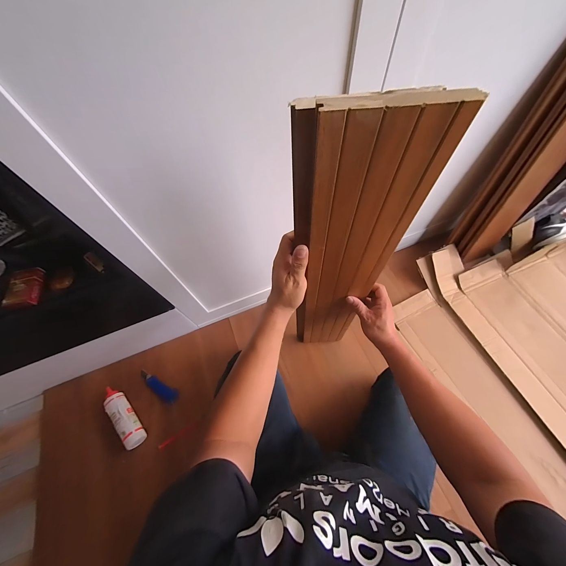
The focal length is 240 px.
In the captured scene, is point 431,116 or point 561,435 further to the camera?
point 561,435

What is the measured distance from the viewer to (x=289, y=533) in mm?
219

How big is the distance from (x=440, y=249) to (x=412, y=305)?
0.839 feet

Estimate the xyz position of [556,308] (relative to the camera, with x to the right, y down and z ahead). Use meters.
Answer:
(0.988, 0.092, 0.879)

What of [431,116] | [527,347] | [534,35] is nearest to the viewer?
[431,116]

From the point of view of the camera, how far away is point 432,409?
1.392 ft

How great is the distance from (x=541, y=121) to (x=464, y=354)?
678mm

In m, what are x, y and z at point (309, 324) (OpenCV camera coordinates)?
(0.076, 0.119, 0.697)

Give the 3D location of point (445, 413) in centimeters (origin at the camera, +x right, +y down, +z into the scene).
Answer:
(27.3, 21.8, 40.8)

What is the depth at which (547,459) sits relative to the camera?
0.692 metres

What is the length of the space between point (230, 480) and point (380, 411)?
45.7 centimetres

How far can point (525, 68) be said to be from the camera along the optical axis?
0.544 metres

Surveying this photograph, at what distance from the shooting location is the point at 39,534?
691mm

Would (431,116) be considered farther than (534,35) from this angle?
No

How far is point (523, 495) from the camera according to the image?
0.320 m

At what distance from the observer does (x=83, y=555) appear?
2.135 feet

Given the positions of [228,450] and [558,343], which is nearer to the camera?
[228,450]

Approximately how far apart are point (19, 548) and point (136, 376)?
608 mm

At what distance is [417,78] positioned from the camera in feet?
2.168

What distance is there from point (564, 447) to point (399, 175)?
99.8cm

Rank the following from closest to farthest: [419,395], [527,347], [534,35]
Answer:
[419,395], [534,35], [527,347]

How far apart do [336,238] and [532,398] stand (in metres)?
0.900

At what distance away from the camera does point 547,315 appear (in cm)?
87.6
